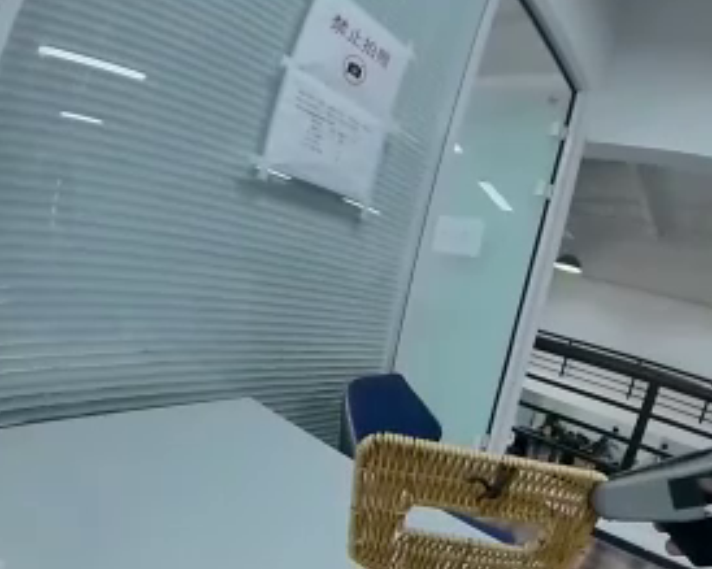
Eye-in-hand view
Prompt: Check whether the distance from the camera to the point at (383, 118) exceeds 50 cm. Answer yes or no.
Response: Yes

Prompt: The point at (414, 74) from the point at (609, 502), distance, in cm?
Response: 122.9

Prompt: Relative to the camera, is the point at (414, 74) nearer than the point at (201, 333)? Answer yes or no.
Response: No

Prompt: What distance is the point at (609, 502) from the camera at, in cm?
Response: 17.9

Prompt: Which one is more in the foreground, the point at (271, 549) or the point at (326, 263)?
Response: point at (271, 549)

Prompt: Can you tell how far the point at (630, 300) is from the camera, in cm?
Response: 347.7

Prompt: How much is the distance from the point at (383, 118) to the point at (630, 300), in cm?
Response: 364.4

